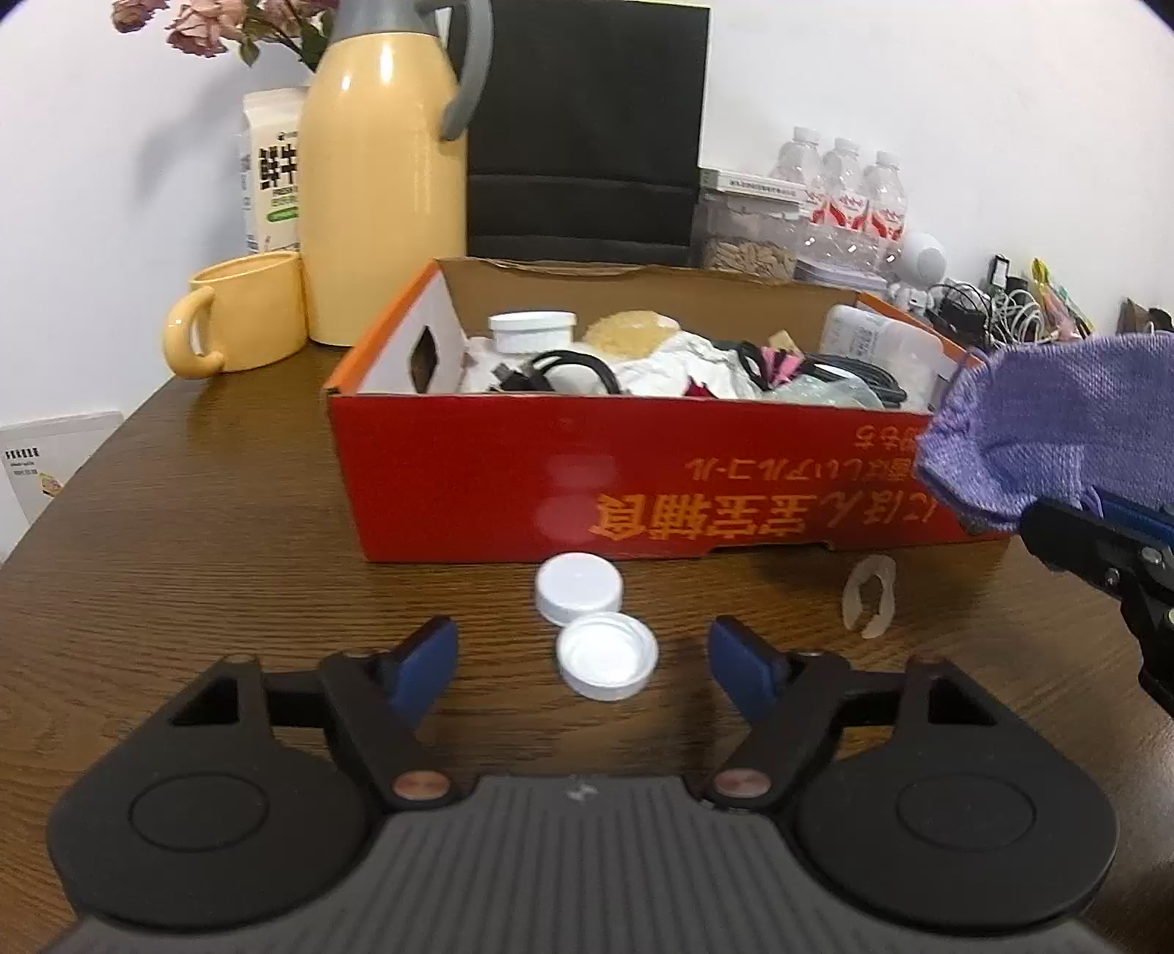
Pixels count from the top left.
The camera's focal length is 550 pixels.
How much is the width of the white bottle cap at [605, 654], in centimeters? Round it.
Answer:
Looks like 3 centimeters.
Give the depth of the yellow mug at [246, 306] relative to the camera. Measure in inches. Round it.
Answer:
I'd say 13 inches.
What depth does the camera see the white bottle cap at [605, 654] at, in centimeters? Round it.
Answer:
Roughly 16 centimeters.
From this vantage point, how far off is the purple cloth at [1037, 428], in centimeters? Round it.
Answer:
It's about 12 centimeters away.
